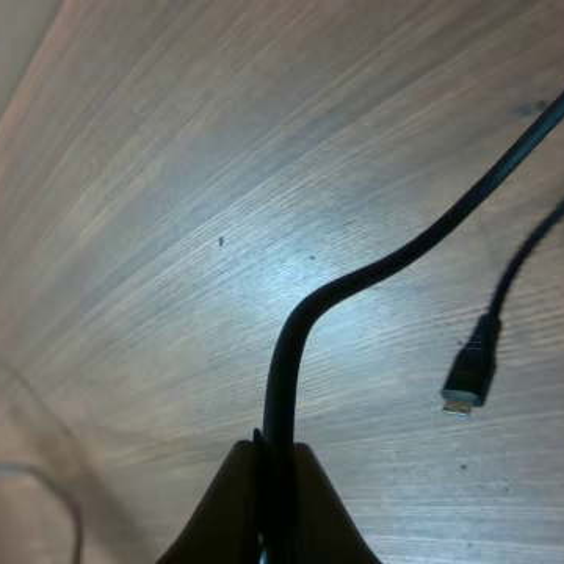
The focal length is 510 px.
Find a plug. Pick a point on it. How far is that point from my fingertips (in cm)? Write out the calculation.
Where the fingertips would meet: at (274, 467), depth ≈ 9.5 cm
Plug: at (473, 368), depth ≈ 25.6 cm
Forward = object depth - fingertip depth = 25.6 - 9.5 = 16.1 cm
Right of the fingertips ≈ 10.1 cm
Down from the fingertips ≈ 1.0 cm
Total distance = sqrt(forward^2 + right^2 + down^2) = sqrt(16.1^2 + 10.1^2 + 1.0^2) = 19.0 cm
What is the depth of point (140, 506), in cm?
50.5
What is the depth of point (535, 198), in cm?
22.6
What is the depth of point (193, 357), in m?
0.40
